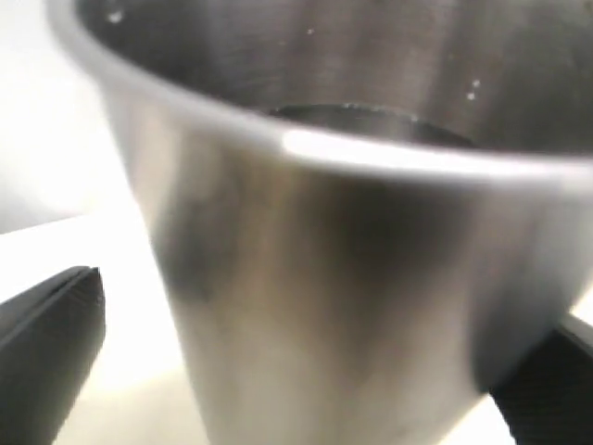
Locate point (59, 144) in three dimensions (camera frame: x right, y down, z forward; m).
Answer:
(-0.114, -0.028, 0.224)

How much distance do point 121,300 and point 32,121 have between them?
93mm

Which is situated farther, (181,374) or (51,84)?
(51,84)

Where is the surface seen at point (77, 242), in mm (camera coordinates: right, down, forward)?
(-105, 20, 222)

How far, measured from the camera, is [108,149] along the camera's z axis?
23.7cm

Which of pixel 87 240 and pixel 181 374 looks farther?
pixel 87 240

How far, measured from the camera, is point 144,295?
20.0cm

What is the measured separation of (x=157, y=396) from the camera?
167 millimetres

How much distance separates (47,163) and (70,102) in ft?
0.116

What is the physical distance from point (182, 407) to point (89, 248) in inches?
3.72

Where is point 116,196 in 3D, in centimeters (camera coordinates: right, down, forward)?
(-9.8, -0.3, 25.1)

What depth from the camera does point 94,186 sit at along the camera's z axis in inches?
9.67

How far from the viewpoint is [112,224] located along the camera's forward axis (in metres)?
0.233

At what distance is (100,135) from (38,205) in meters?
0.049

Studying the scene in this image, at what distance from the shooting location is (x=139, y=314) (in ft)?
0.632

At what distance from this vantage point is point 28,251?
0.705 feet

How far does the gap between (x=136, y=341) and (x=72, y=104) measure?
114mm

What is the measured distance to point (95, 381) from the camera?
169 millimetres

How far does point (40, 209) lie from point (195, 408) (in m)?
0.140

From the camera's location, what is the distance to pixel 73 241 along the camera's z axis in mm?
222
